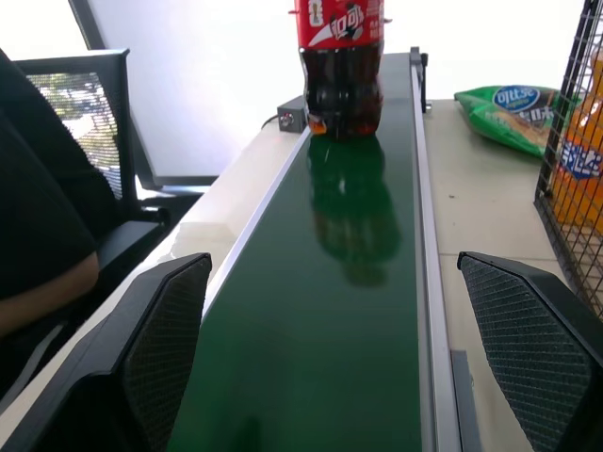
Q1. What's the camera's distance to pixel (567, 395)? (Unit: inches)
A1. Along the camera's viewing axis, pixel (567, 395) is 2.4 in out.

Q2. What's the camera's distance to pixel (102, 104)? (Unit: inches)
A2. Along the camera's viewing axis, pixel (102, 104) is 27.4 in out.

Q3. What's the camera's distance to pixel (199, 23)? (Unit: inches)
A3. Along the camera's viewing axis, pixel (199, 23) is 33.0 in out.

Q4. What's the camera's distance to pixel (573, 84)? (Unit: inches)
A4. Along the camera's viewing axis, pixel (573, 84) is 10.0 in out.

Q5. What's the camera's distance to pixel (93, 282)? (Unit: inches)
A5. Along the camera's viewing axis, pixel (93, 282) is 19.2 in out.

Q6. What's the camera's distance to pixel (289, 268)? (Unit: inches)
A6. Along the camera's viewing axis, pixel (289, 268) is 6.4 in out.

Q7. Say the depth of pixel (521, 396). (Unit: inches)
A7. The camera sees pixel (521, 396) at a depth of 2.9 in.

